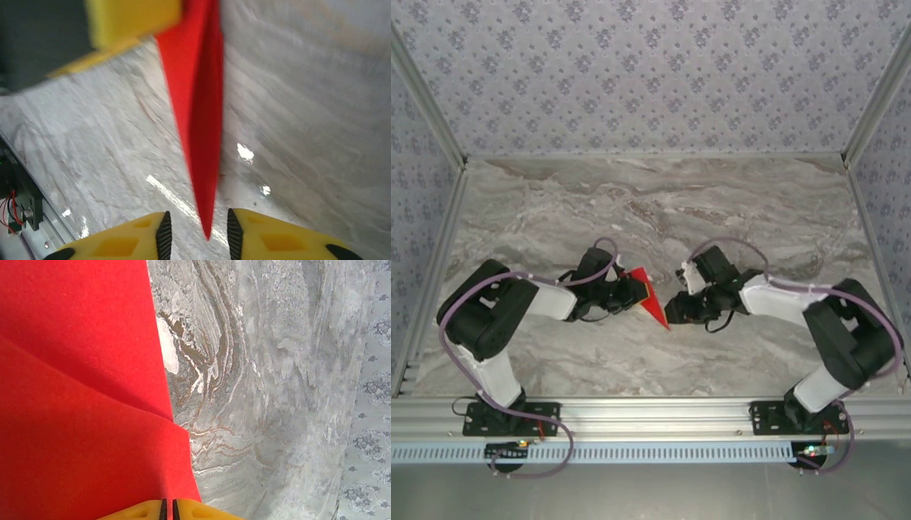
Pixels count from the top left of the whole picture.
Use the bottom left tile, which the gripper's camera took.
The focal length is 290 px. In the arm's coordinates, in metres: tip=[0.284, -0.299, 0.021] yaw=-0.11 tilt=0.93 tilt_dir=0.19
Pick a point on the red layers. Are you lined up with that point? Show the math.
Red layers: at (37, 376)
Going straight down, the gripper lands at: (148, 506)
Gap right in the picture ≈ -0.035 m
Gap up in the picture ≈ 0.047 m
Picture right, in the arm's axes = (cos(yaw), sin(yaw)) = (cos(-0.11), sin(-0.11)) = (0.994, -0.110)
Picture up, in the arm's axes = (-sin(yaw), cos(yaw)) = (0.110, 0.994)
Move = gap right × picture right + gap up × picture up = -0.035 × (0.994, -0.110) + 0.047 × (0.110, 0.994) = (-0.030, 0.051) m
Goal = tip + move = (0.284, -0.299) + (-0.030, 0.051) = (0.254, -0.248) m
Length of the move = √((-0.030)² + 0.051²) = 0.059 m
Lined up (within 0.02 m)? 0.059 ≥ 0.02, so no
